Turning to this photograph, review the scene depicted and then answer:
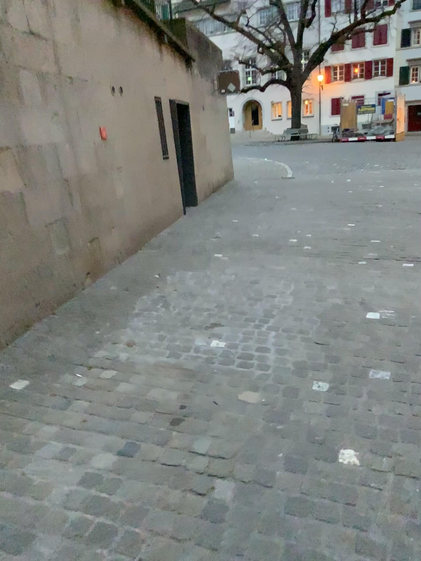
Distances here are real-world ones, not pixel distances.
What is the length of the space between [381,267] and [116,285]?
2506 mm

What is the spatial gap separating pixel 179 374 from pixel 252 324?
2.72 feet

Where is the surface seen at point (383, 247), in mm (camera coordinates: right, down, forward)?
(1877, -288, 4992)

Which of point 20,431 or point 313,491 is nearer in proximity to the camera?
point 313,491

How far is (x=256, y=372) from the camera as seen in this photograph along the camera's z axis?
8.67 feet

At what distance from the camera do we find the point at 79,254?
4.17m

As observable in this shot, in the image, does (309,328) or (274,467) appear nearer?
(274,467)

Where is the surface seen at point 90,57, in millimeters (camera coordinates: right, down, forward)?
(-1198, -2178, 4641)

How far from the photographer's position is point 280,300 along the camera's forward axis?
3.74 m

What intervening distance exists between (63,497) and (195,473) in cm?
51

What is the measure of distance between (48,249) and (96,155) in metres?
1.38

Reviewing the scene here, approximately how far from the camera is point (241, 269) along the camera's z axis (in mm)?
4535

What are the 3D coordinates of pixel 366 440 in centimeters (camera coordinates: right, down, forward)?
(69, 73, 205)

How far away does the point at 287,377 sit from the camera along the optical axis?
8.48 feet

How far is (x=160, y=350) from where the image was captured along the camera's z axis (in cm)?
295

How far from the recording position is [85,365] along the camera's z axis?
9.10 ft

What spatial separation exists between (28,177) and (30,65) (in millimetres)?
880

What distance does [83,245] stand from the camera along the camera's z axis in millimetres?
4262

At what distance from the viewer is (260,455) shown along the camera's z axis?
197cm

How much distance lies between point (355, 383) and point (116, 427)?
1.27 m

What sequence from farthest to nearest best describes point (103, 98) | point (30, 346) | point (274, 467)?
point (103, 98) → point (30, 346) → point (274, 467)

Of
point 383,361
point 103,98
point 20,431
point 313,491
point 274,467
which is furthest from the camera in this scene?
point 103,98

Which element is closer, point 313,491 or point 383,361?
point 313,491
